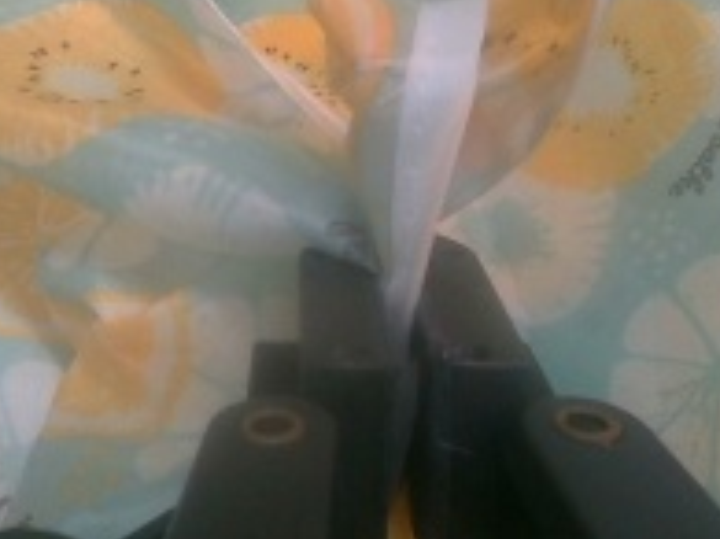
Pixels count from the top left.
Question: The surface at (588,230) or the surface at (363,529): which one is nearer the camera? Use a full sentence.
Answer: For the surface at (588,230) versus the surface at (363,529), closer to the camera is the surface at (363,529).

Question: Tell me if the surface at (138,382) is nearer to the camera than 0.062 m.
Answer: No.

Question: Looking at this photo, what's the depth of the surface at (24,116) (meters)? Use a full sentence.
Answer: Along the camera's viewing axis, the surface at (24,116) is 0.139 m out.

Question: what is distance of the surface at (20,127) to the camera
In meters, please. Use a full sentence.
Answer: From where the picture was taken, the surface at (20,127) is about 0.138 m away.

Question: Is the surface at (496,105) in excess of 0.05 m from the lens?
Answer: Yes.

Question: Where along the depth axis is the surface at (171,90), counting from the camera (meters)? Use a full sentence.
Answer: The camera is separated from the surface at (171,90) by 0.144 m.

